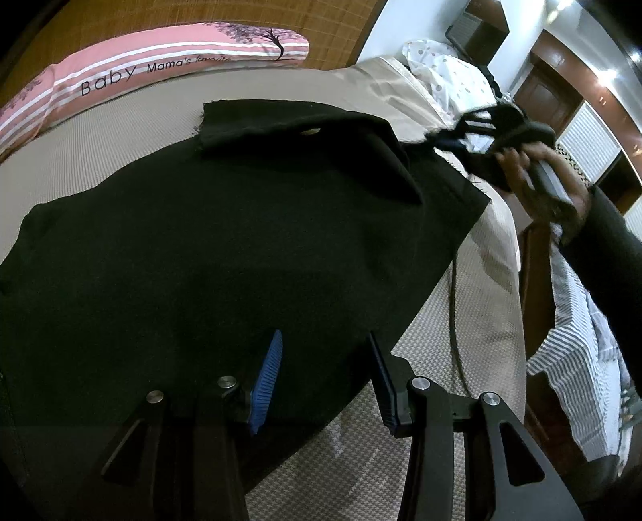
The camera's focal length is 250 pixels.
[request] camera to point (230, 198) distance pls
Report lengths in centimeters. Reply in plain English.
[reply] From the lens, point (230, 198) is about 15.9cm away.
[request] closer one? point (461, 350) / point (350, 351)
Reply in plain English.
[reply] Of point (461, 350) and point (350, 351), the lower depth value goes to point (350, 351).
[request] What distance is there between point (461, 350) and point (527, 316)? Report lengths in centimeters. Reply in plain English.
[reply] The Euclidean distance from point (461, 350) to point (527, 316) measures 128.4cm.
